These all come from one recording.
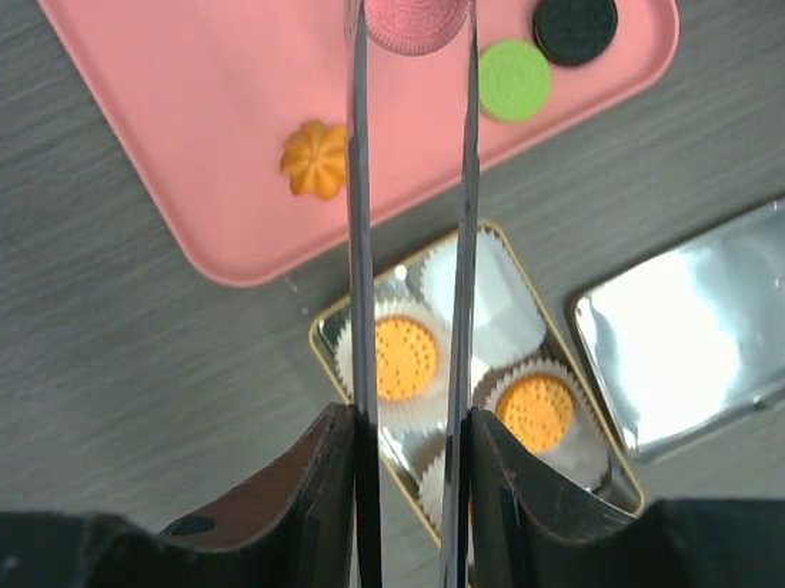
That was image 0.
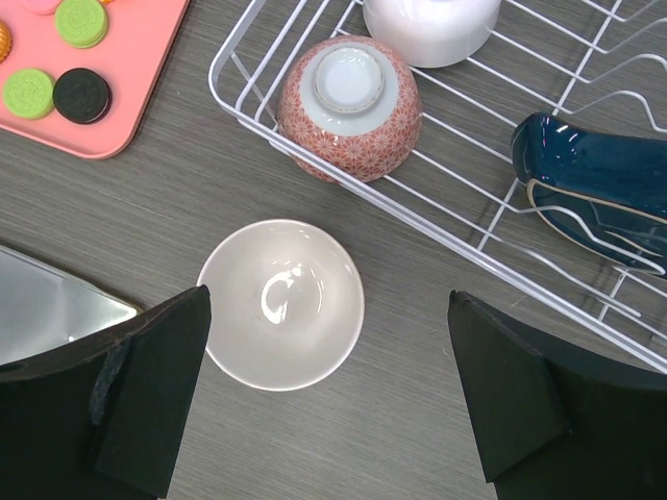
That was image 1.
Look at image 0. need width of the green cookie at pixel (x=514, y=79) Around 0.040 meters across.
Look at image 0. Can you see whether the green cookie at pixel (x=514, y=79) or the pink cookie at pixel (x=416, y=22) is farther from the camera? It's the green cookie.
